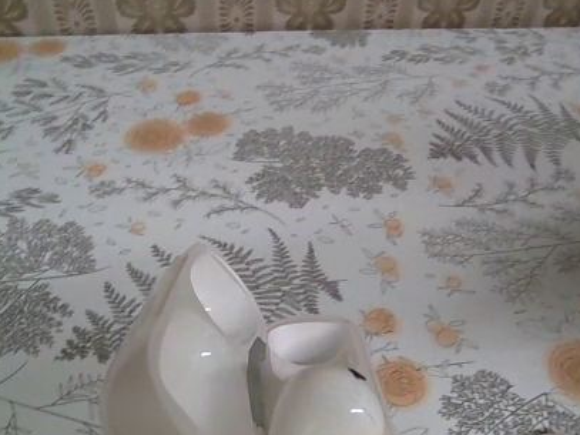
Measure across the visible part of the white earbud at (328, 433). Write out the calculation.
Physical size ≈ 1.4 cm
Edges: (268, 433), (382, 433)
Size in pixels = 382 - 268 = 114 px
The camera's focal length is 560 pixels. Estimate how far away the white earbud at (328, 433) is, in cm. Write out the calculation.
Depth = focal length × physical size / size in pixels = 560 × 1.4 / 114 = 6.9 cm
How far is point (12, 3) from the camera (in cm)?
46.5
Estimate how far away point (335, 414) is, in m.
0.066
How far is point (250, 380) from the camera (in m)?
0.081
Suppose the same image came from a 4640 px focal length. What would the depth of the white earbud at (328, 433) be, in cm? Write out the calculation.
Depth = focal length × physical size / size in pixels = 4640 × 1.4 / 114 = 57.0 cm
